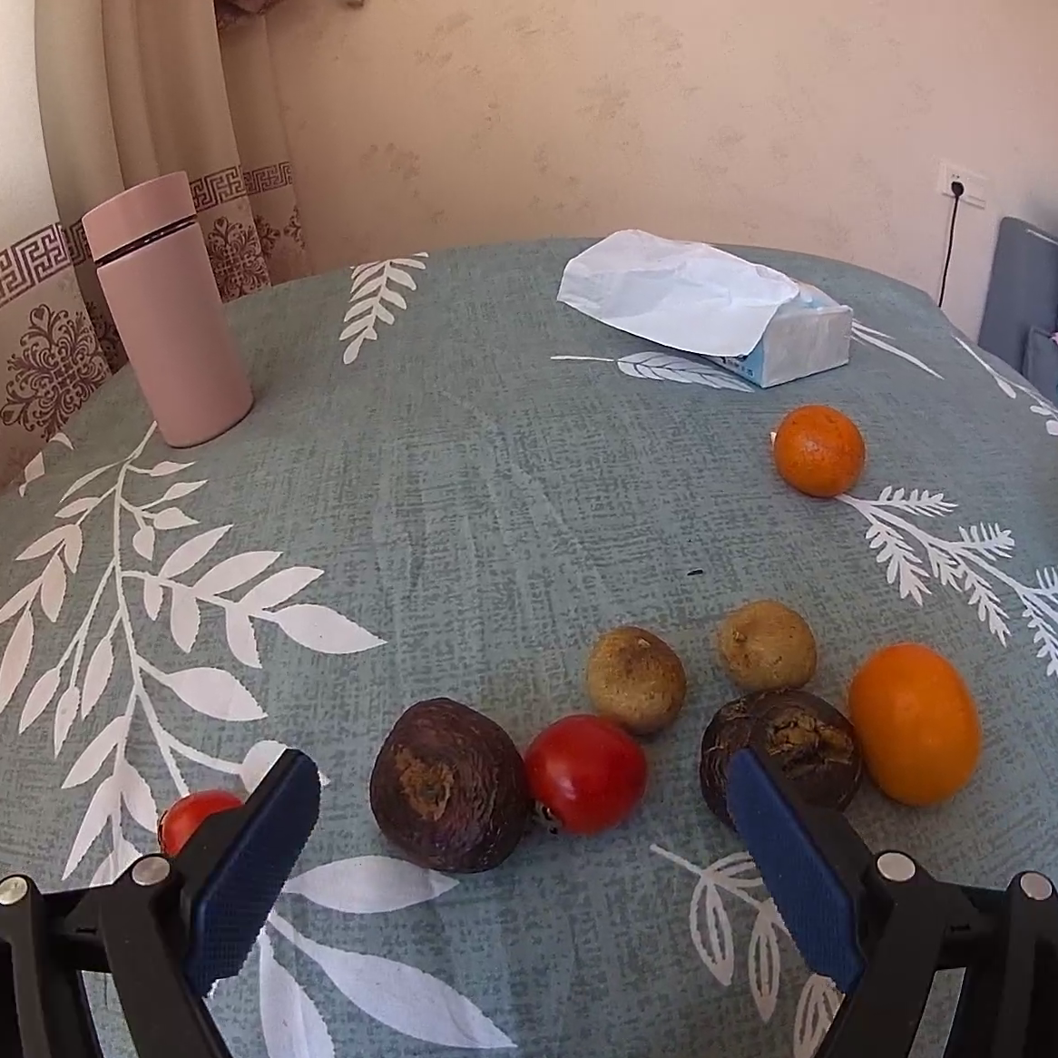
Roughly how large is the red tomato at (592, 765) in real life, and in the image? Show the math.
True size ~ 2.4 cm
Edges: (548, 810), (625, 733)
Apparent size = sqrt((625 - 548)**2 + (810 - 733)**2) = 109 px
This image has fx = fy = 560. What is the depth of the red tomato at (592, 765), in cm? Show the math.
Depth = focal length * true size / apparent size = 560 * 2.4 / 109 = 12.3 cm
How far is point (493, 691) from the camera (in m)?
0.159
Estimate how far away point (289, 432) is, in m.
0.264
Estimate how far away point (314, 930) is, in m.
0.113
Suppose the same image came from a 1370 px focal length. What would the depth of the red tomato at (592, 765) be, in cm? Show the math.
Depth = focal length * true size / apparent size = 1370 * 2.4 / 109 = 30.2 cm
